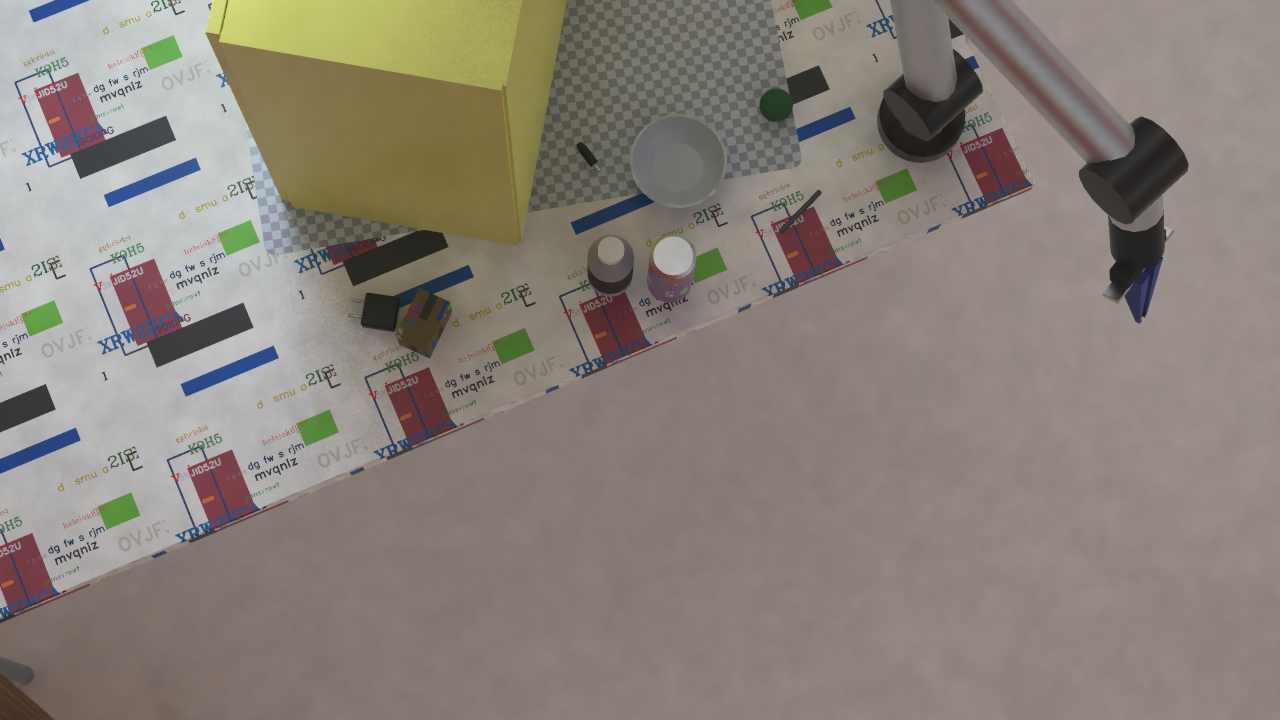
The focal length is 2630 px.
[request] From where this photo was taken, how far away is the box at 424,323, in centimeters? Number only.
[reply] 302
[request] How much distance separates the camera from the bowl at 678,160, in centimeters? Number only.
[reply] 312
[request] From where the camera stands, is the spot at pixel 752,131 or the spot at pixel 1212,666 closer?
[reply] spot at pixel 752,131
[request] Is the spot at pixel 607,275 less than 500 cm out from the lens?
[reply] yes
